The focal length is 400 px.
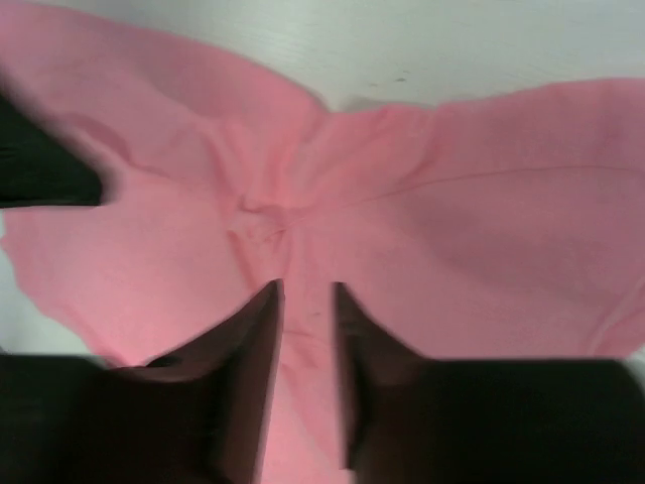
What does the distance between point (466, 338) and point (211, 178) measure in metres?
0.195

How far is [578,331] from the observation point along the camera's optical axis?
17.9cm

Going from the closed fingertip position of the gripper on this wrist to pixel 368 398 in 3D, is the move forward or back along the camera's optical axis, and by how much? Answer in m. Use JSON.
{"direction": "back", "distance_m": 0.105}

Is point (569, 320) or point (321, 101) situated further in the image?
point (321, 101)

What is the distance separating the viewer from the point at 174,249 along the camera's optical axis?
0.316 m

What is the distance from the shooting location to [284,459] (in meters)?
0.295

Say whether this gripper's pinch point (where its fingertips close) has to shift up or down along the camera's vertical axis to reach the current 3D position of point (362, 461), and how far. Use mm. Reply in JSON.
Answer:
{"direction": "down", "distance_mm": 20}

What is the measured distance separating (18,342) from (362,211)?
1.758ft

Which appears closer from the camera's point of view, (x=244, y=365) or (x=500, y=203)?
(x=244, y=365)

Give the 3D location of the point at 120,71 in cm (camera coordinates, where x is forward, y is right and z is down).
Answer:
(30.6, -15.9, -13.9)

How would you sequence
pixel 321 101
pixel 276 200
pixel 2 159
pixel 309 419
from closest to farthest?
pixel 2 159
pixel 321 101
pixel 276 200
pixel 309 419

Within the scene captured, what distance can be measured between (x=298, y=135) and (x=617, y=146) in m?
0.157

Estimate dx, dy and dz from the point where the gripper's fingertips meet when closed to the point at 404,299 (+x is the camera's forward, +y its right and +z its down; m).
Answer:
(0.071, 0.052, 0.012)

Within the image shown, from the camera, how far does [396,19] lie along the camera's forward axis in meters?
0.198

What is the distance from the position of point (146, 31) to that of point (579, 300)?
0.322 meters

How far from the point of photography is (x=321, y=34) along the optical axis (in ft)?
0.723

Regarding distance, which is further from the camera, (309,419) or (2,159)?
(309,419)

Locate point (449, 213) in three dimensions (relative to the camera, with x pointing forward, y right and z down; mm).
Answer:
(199, 64, -18)

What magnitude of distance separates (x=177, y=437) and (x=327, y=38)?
8.63 inches

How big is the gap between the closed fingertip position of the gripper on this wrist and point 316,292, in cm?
10.2

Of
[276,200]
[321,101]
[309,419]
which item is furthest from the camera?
[309,419]

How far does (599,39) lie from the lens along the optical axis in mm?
159

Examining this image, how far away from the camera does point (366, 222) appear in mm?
223

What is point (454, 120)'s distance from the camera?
0.627 ft

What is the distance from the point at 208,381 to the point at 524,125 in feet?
0.575

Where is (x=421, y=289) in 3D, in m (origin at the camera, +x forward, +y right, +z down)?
(0.214, 0.054, 0.023)

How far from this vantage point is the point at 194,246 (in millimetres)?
303
